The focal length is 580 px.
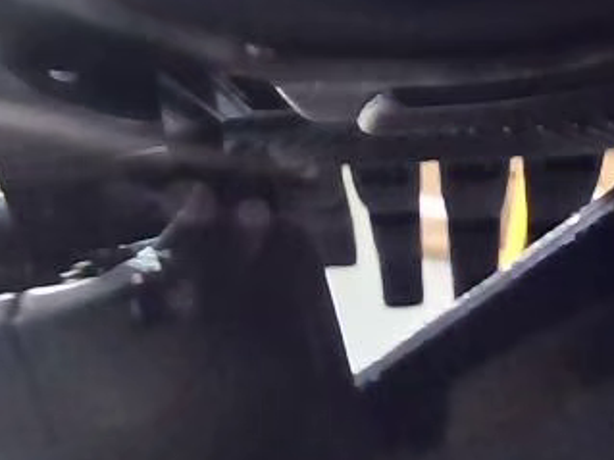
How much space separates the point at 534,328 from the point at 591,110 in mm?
46

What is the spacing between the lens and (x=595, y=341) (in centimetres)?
9.5

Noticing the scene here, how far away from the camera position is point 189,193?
0.233 feet

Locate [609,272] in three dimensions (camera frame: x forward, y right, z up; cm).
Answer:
(8.9, 4.9, -0.7)

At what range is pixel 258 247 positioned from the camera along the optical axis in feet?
0.223

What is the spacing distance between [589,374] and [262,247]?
6.6 centimetres

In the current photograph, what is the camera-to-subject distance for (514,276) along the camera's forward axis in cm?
9.5

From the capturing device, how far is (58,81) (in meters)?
0.066

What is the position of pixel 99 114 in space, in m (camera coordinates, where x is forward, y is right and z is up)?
(0.069, -0.023, 0.013)

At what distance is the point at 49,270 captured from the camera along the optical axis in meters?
0.075

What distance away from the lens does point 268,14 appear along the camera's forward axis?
0.179ft

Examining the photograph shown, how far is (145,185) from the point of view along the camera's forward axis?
0.073m

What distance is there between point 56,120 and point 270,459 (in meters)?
0.045

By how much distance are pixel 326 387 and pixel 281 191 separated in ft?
0.083

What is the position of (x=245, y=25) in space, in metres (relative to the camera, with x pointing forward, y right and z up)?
(0.056, -0.005, 0.019)

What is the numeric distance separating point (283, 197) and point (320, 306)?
15mm

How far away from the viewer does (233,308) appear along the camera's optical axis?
0.064 metres

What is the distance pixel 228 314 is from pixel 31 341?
0.73 inches
